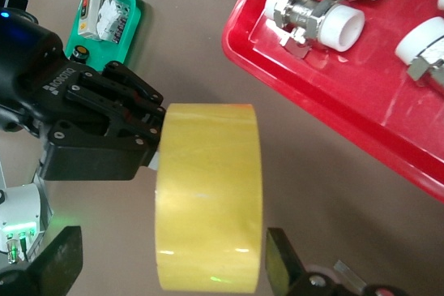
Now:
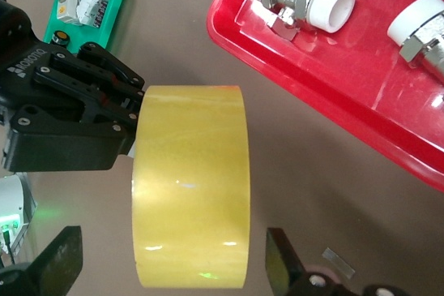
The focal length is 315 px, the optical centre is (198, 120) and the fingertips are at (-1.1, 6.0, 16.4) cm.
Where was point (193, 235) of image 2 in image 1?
[209, 241]
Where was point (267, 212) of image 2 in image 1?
[278, 222]
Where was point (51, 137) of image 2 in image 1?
[82, 149]
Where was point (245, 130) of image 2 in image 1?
[258, 146]
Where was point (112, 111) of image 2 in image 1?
[135, 126]
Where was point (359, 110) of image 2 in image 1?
[369, 126]
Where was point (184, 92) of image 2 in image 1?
[202, 110]
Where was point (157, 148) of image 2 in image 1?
[178, 161]
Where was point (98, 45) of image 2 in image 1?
[120, 63]
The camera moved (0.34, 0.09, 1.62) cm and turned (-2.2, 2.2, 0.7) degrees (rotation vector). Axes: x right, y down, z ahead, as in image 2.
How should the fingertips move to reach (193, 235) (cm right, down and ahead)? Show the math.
Same point in image 1: (209, 241)
Lens distortion: small
With the camera's turn undone = (209, 241) rotated by (2.2, -2.2, -0.7) degrees = (198, 227)
Disparity in y = 227 − 235 = -8 px, too small to triangulate
Depth ≈ 14.2 cm
Right of the camera = (x − centre x) × depth ÷ focal length = (193 − 198) × 14.2 ÷ 315 = -0.2 cm
Down from the camera = (y − centre y) × depth ÷ focal length = (235 − 120) × 14.2 ÷ 315 = 5.2 cm
From the fingertips = (right, down, depth) − fingertips = (-0.2, 5.2, 14.2) − (-1.1, 6.0, 16.4) = (0.9, -0.8, -2.2) cm
Between the fingers? yes
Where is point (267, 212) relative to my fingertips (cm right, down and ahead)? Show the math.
Same point in image 1: (278, 222)
Lens distortion: small
With the camera's turn undone = (278, 222) rotated by (2.2, -2.2, -0.7) degrees = (266, 207)
Disparity in y = 207 − 212 = -5 px, too small to triangulate
Depth ≈ 35.5 cm
Right of the camera ≈ 7.9 cm
Down from the camera ≈ 10.5 cm
From the fingertips = (right, down, depth) − fingertips = (7.9, 10.5, 35.5) − (-1.1, 6.0, 16.4) = (9.0, 4.5, 19.1) cm
Between the fingers? no
